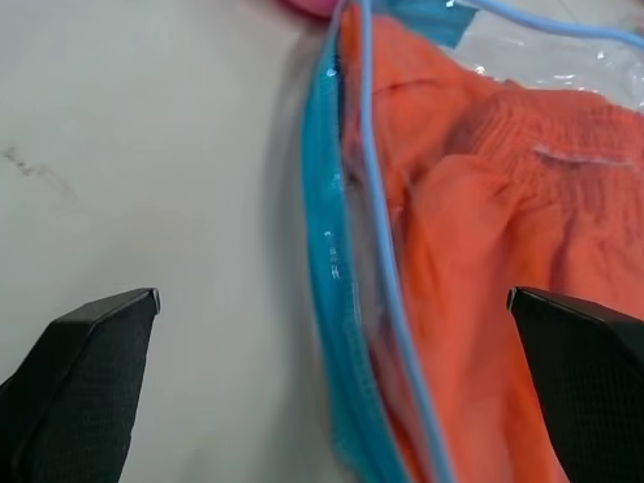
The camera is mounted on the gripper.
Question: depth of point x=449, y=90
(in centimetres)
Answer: 21.8cm

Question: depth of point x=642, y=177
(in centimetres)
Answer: 21.4cm

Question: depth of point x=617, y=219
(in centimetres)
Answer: 19.9cm

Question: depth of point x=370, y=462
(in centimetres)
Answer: 13.5cm

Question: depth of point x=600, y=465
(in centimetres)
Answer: 7.6cm

